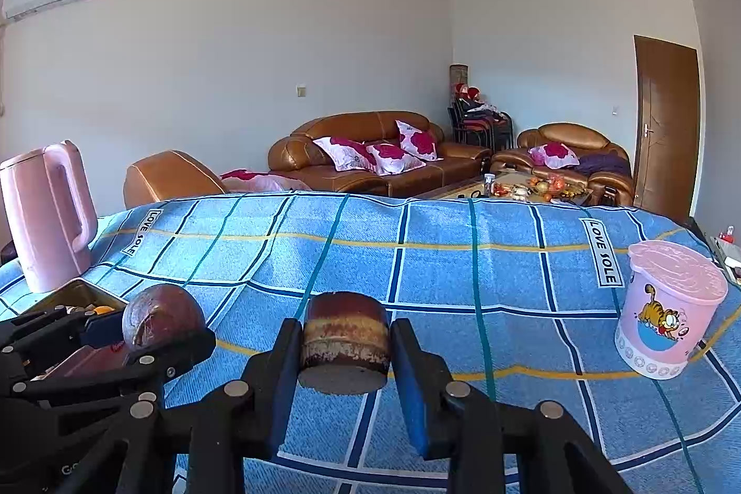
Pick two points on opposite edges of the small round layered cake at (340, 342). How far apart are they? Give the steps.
True span ≈ 2.9 cm
Edge pixels: (303, 339), (388, 347)
Span in the image = √((388 - 303)² + (347 - 339)²) = 85 px
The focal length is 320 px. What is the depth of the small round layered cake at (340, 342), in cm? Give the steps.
Depth = focal length · true span / span in the image = 320 · 2.9 / 85 = 10.9 cm
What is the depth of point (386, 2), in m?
2.862
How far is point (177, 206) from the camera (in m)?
0.456
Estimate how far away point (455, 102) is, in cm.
352.5
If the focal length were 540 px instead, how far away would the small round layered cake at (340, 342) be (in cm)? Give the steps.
Depth = focal length · true span / span in the image = 540 · 2.9 / 85 = 18.4 cm
